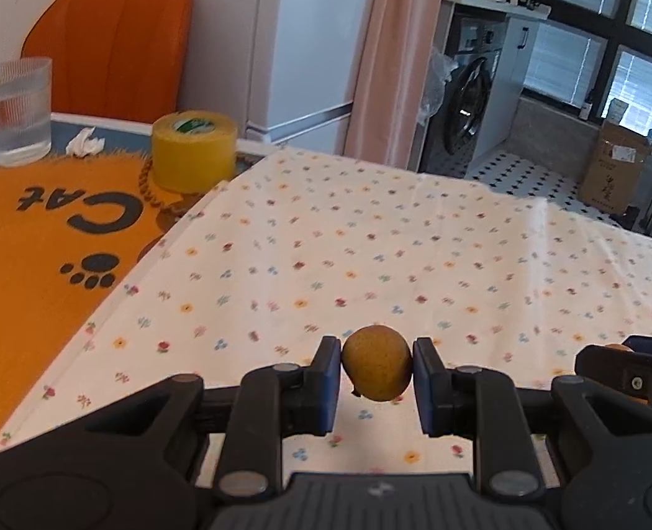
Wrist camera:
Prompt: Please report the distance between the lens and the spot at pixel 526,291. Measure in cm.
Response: About 31.8 cm

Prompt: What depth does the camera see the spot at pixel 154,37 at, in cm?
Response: About 80.3 cm

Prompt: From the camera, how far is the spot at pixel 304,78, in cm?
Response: About 92.5 cm

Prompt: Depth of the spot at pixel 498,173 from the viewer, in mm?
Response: About 2335 mm

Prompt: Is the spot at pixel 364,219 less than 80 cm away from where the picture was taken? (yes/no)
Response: Yes

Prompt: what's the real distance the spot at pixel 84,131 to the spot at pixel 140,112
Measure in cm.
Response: About 45.9 cm

